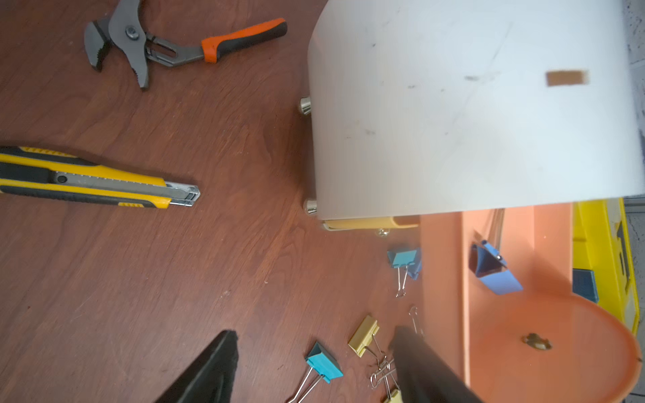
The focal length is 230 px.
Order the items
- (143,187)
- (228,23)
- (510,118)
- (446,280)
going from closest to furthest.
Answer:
(510,118) < (446,280) < (143,187) < (228,23)

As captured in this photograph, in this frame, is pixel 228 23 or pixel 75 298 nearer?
pixel 75 298

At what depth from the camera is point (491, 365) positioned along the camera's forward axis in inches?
6.38

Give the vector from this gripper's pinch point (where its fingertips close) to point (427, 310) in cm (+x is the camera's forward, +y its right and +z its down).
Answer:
(5.8, 7.4, 1.5)

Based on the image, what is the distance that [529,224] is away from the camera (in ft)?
0.769

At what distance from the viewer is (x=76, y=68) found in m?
0.202

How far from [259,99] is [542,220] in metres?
0.340

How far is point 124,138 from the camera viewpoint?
0.216 metres

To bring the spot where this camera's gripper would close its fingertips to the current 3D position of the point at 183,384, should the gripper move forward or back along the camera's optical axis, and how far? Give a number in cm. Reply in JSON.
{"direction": "back", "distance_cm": 3.2}

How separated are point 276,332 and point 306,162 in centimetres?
20.9

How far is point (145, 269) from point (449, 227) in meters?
0.265

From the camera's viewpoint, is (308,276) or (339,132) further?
(308,276)

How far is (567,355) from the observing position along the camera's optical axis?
0.539 feet

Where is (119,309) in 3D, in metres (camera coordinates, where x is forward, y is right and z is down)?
(0.211, -0.185, 0.090)

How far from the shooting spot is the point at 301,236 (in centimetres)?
30.3

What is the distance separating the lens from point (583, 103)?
0.362 feet

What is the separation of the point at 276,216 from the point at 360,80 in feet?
0.596

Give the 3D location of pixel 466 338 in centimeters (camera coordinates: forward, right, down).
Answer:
(13.2, 8.7, 7.2)

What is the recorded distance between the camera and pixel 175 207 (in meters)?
0.235

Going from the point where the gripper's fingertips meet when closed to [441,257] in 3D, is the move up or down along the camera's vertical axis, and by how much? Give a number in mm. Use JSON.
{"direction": "up", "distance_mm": 21}

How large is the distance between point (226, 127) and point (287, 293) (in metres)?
0.203

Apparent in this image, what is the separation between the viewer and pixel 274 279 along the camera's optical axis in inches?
11.18

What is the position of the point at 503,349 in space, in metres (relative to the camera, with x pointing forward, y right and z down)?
(0.174, 0.144, 0.103)

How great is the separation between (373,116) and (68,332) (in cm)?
29.9

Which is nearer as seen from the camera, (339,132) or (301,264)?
(339,132)

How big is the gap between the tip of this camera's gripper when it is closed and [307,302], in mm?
221

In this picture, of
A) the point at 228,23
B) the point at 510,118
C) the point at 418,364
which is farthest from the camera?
the point at 228,23
